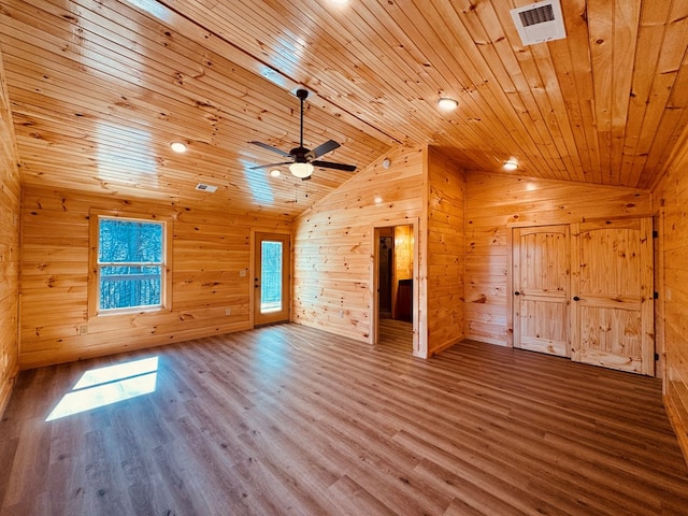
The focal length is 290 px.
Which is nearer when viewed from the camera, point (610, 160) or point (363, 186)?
point (610, 160)

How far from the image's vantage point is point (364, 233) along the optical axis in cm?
520

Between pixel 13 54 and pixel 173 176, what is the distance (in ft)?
6.98

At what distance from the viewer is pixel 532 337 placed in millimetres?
4691

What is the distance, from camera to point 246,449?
2.25 meters

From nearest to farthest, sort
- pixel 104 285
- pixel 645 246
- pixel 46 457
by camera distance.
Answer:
pixel 46 457 < pixel 645 246 < pixel 104 285

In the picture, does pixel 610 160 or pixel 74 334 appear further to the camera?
pixel 74 334

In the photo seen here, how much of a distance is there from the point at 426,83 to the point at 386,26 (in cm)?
73

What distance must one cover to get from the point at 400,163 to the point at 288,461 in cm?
415

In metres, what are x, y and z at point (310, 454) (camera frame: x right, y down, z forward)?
(-0.26, 1.49, 2.21)

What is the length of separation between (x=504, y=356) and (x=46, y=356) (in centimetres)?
659

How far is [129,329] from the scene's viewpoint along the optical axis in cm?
473

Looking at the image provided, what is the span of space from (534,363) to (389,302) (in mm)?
4188

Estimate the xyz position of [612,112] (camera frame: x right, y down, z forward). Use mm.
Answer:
(1925, -1046, 2086)

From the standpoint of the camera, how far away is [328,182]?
5.46m

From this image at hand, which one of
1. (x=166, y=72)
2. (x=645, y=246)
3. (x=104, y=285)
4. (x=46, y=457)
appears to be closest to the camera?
(x=46, y=457)

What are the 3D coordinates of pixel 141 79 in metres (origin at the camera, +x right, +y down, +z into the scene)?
(-1.89, -1.67, 2.71)

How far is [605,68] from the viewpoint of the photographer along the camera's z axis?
1646 millimetres

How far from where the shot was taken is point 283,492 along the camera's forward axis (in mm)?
1837

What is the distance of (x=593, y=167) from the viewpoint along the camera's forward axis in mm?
3439

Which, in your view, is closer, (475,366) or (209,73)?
(209,73)

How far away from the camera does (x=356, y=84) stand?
9.02ft

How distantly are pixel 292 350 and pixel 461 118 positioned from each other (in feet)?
13.0
